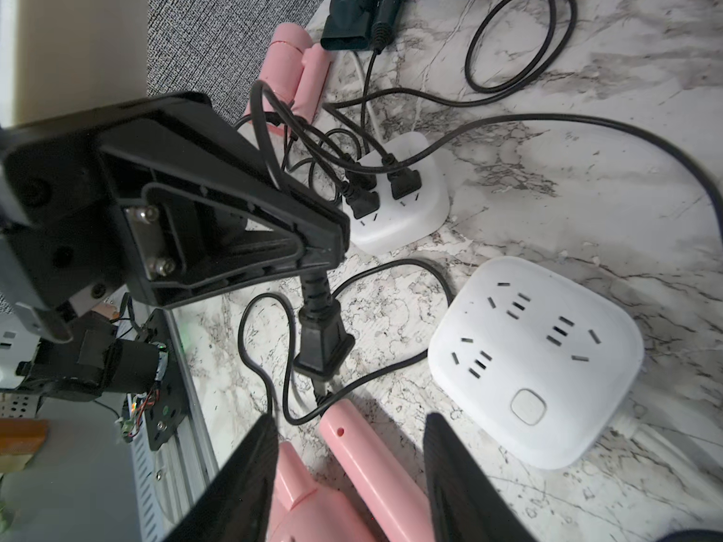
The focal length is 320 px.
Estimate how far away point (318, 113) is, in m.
0.473
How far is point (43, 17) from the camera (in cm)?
8.5
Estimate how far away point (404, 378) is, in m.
0.258
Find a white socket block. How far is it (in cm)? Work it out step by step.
Position in the image: (535, 348)
Edges: (486, 431), (579, 285)
Apparent size = sqrt((579 - 486)**2 + (431 - 285)**2) = 173 px
Real size ~ 9.7 cm
Depth = focal length * real size / apparent size = 320 * 9.7 / 173 = 17.9 cm
